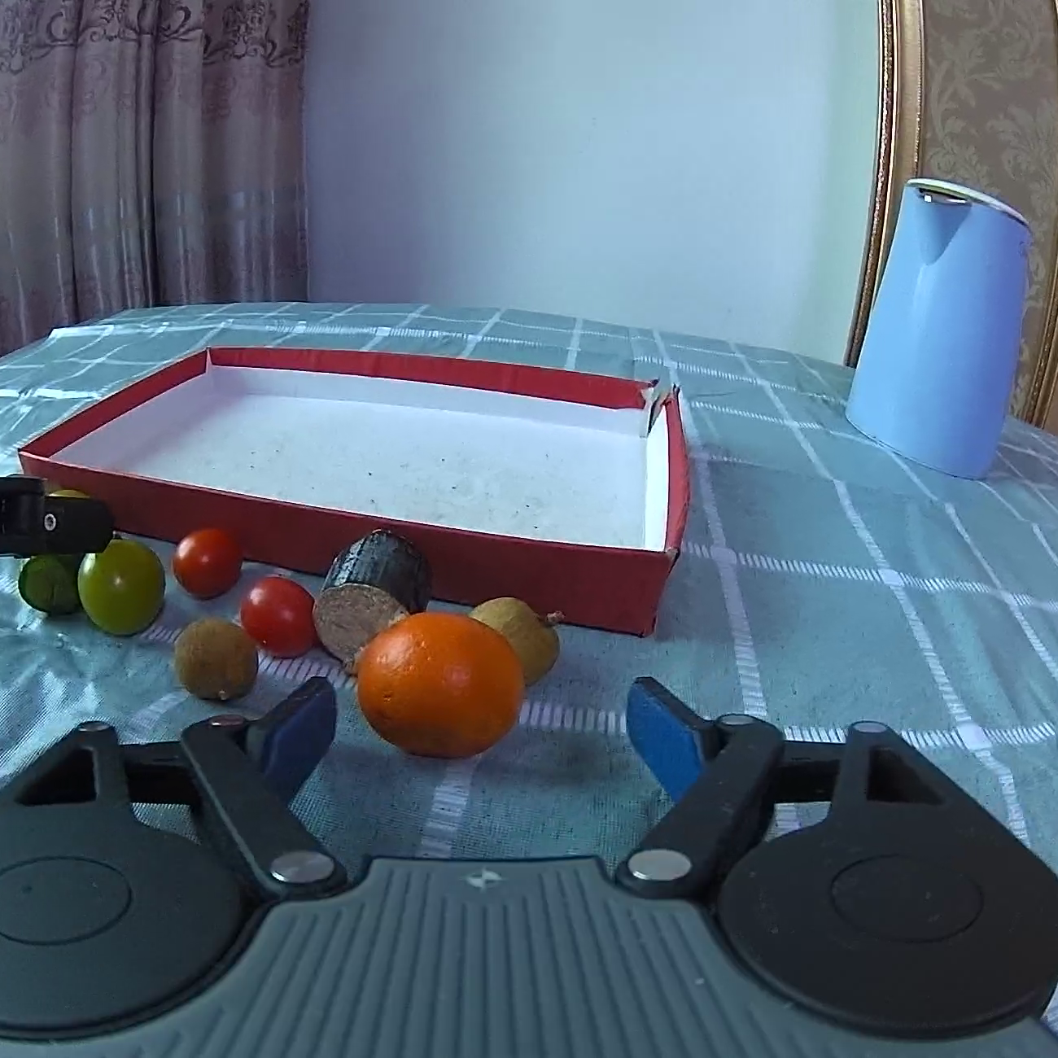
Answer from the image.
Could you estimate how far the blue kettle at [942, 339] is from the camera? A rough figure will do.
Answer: 35 centimeters.
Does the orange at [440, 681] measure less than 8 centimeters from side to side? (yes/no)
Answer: Yes.
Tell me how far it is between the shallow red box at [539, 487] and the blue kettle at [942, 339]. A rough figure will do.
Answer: 35 centimeters.
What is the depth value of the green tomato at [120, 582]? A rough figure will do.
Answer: 19 centimeters.
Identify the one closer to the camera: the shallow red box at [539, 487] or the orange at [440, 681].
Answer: The orange.
